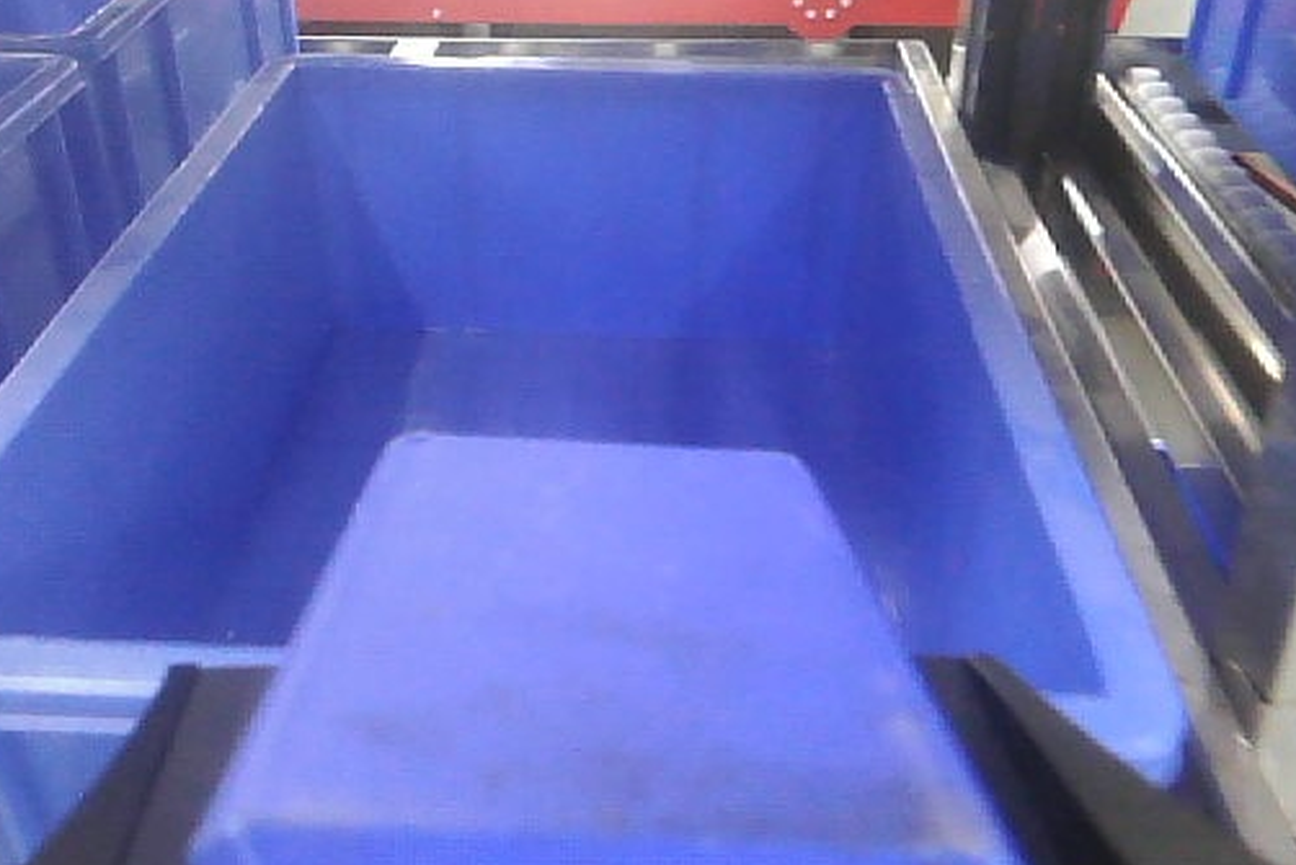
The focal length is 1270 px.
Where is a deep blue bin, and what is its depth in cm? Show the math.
Position in the image: (595, 778)
Edge pixels: (243, 747), (956, 747)
Span in the image = 956 − 243 = 713 px
True span ≈ 4.1 cm
Distance from the camera = focal length × true span ÷ span in the image = 1270 × 4.1 ÷ 713 = 7.3 cm
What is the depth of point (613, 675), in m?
0.082
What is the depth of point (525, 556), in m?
0.097
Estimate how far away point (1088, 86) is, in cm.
104.4
